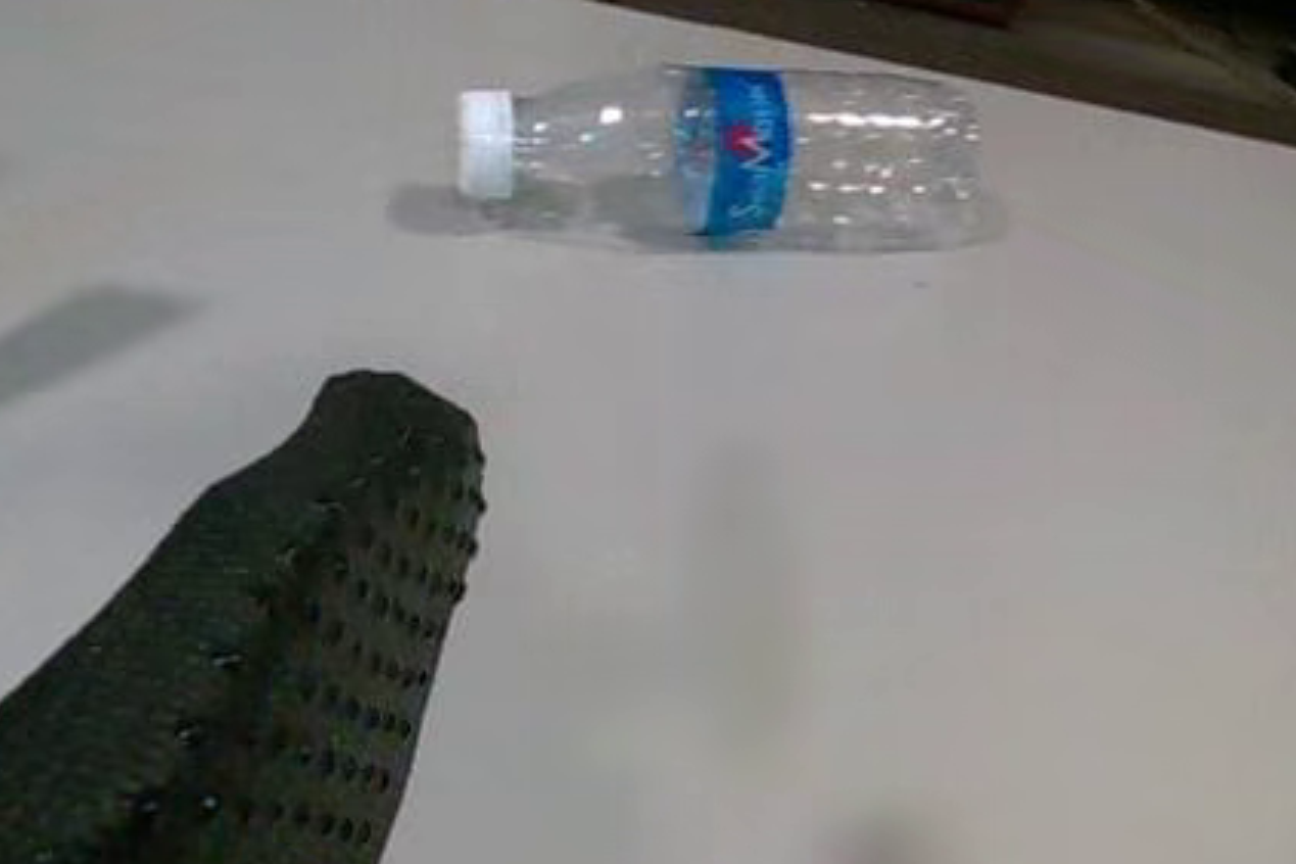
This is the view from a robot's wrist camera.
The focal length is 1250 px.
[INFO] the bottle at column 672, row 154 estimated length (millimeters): 157
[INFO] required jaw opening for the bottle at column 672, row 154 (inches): 2
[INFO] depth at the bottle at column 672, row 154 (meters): 0.36
